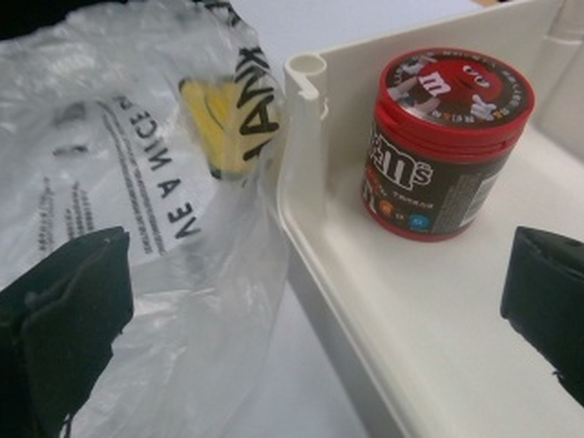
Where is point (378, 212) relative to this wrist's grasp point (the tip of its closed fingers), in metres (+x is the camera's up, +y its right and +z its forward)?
(0.010, 0.039, 0.097)

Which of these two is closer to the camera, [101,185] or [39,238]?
[39,238]

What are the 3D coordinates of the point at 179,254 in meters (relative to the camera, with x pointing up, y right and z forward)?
(-0.019, -0.058, 0.205)

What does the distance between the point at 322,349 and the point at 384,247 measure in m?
0.06

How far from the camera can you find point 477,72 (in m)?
0.17

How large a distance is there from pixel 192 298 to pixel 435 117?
13.1 centimetres

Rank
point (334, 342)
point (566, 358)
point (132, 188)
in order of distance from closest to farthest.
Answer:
point (566, 358)
point (334, 342)
point (132, 188)

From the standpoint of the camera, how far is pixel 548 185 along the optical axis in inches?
9.28

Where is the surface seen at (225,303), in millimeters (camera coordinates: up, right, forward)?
(-38, -30, 177)

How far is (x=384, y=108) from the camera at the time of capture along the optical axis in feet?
0.56

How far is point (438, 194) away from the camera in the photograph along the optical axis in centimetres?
18.0

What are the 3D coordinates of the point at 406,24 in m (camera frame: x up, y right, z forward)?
(0.179, 0.105, 0.365)

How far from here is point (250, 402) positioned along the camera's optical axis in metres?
0.16

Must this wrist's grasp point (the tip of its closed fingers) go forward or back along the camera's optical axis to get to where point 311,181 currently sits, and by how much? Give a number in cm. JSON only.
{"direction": "forward", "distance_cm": 7.6}

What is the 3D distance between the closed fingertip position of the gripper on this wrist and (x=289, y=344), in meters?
0.08

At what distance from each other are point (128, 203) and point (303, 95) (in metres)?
0.13

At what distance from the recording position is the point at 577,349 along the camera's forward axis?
0.07 m

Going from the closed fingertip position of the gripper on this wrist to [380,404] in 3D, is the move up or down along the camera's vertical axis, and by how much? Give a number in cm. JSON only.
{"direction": "down", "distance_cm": 6.2}

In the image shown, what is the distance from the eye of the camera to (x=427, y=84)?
0.554ft

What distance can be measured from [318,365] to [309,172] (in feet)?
0.28

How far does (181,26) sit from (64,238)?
17.2 cm

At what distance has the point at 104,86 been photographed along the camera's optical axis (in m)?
0.26

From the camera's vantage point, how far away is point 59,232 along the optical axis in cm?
21.4

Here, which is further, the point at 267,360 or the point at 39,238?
the point at 39,238

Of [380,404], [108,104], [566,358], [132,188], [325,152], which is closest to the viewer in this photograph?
[566,358]

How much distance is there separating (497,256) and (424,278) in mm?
42

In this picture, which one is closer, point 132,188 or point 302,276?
point 302,276
